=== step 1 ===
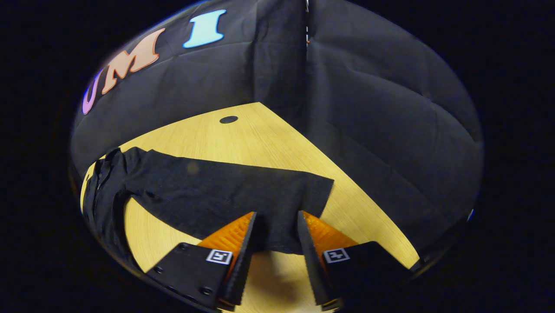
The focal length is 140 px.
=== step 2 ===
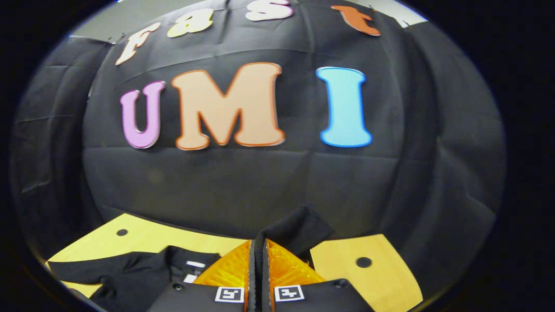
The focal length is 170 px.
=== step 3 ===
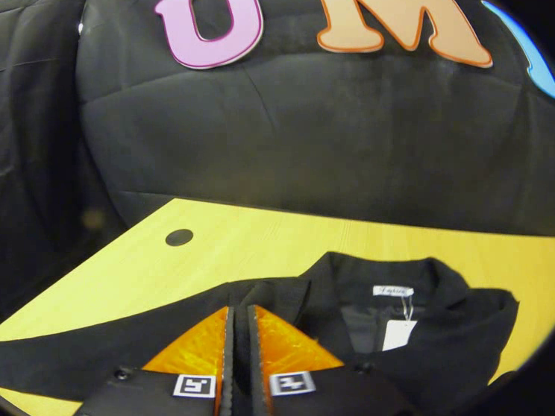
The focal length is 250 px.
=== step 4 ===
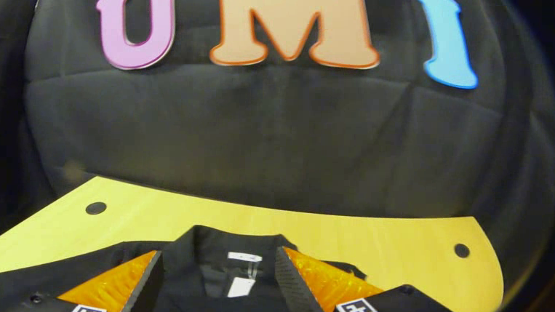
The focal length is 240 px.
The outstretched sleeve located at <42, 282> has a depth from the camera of 6.3 in.
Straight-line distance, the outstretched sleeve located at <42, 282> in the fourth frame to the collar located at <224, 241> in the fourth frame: 12.3 in.
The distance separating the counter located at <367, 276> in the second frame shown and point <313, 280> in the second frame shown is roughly 16.2 in.
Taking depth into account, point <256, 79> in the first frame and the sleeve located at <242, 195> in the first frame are 20.9 in apart.
